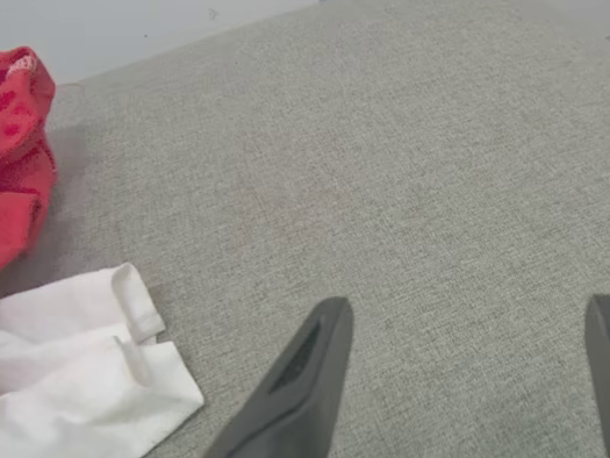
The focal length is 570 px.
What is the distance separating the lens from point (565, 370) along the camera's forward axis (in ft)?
0.600

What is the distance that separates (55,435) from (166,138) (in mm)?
171

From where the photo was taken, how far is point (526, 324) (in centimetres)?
19.8

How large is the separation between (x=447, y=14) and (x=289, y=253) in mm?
228

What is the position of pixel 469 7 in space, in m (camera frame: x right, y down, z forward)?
(0.112, -0.155, 0.383)

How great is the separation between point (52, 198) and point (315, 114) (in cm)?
13.3

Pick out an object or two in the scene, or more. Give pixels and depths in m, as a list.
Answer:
- white sleeve (61,366): 0.219 m

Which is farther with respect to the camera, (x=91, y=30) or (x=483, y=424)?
(x=91, y=30)

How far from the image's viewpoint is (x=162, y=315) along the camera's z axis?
9.58 inches

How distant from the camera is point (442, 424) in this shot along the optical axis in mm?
184

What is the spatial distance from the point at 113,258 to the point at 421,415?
0.497ft

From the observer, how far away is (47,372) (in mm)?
220

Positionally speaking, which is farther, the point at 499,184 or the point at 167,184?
the point at 167,184

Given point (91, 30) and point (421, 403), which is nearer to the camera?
point (421, 403)

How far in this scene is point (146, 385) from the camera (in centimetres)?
20.8

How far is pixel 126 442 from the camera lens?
20.7cm

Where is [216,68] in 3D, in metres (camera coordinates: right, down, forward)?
(-0.054, -0.101, 0.384)

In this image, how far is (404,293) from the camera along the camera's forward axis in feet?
0.724
